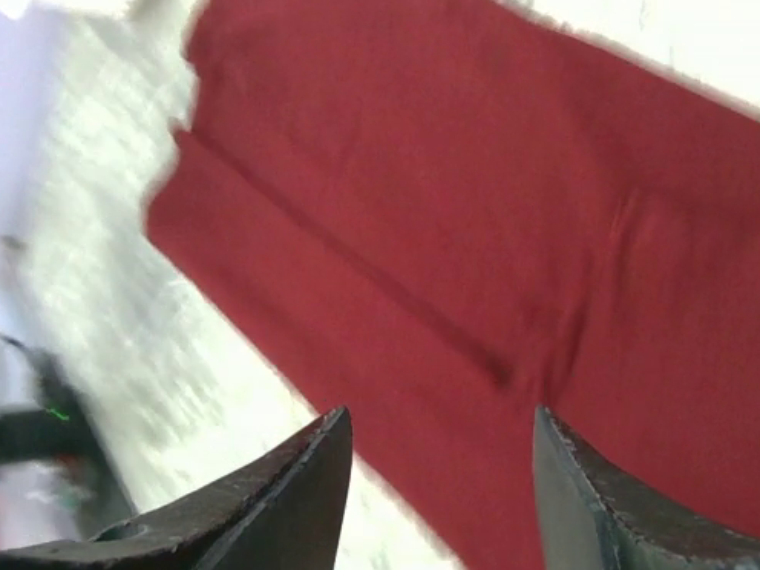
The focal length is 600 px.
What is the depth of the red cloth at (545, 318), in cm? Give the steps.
Actual size ~ 23.4 cm
Edges: (445, 540), (656, 75)
Size in the image = sqrt((656 - 445)**2 + (540 - 75)**2) = 511 px
Distance = focal length * actual size / size in the image = 600 * 23.4 / 511 = 27.5 cm
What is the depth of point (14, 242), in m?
0.77
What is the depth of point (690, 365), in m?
0.23
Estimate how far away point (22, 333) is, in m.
0.76
